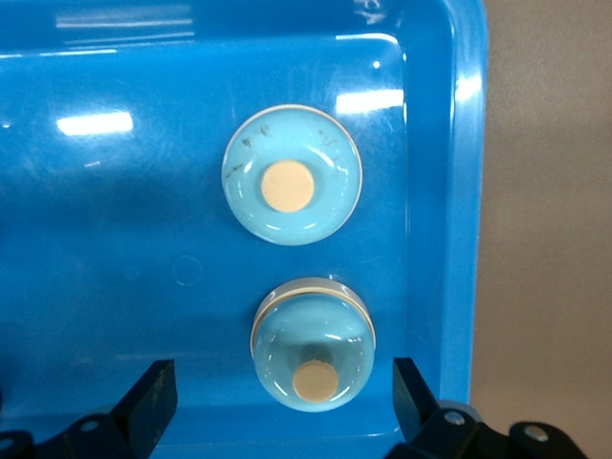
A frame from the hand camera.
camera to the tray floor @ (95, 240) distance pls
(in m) 0.190 m
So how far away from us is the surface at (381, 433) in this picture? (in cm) 21.3 cm
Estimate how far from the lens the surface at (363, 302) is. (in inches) 7.8 in
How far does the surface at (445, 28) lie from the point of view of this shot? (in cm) 14.2 cm
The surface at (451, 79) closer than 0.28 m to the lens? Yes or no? Yes
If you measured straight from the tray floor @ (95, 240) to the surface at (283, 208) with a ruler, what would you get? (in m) 0.111 m
